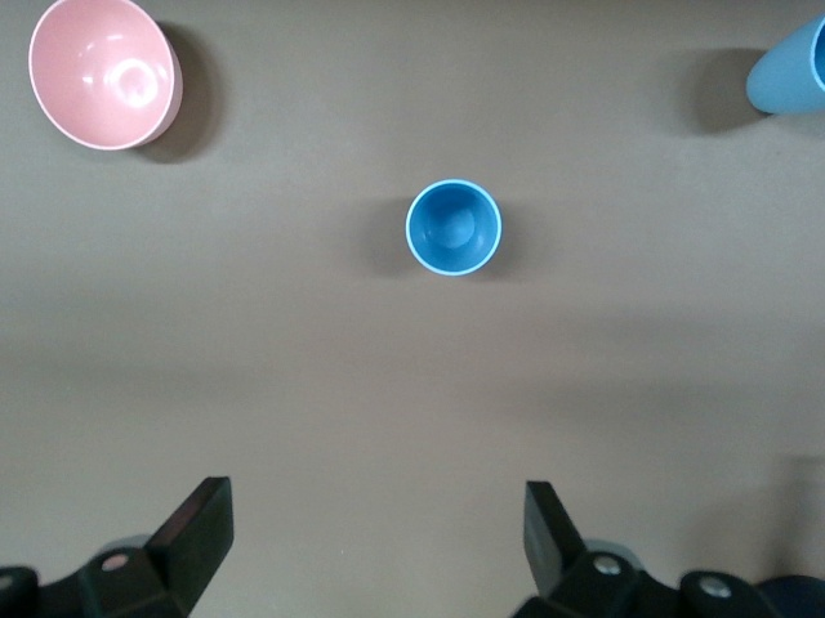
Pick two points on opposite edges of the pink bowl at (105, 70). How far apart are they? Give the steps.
Real size ≈ 13.7 cm
Edges: (30, 75), (179, 75)
Size in the image = 179 - 30 = 149 px
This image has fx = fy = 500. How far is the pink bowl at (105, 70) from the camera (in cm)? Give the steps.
Distance from the camera = focal length · real size / size in the image = 500 · 13.7 / 149 = 46.0 cm
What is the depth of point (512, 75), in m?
0.484
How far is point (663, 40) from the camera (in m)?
0.471
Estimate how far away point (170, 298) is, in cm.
54.7
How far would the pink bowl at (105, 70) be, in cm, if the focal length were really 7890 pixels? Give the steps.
Distance from the camera = focal length · real size / size in the image = 7890 · 13.7 / 149 = 725.5 cm
